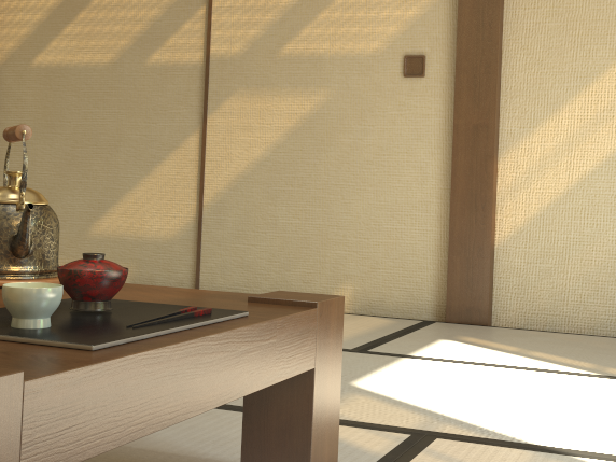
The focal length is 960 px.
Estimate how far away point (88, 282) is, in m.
1.336
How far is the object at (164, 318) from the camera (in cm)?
132.4
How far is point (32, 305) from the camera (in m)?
1.180
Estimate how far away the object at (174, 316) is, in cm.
131.7
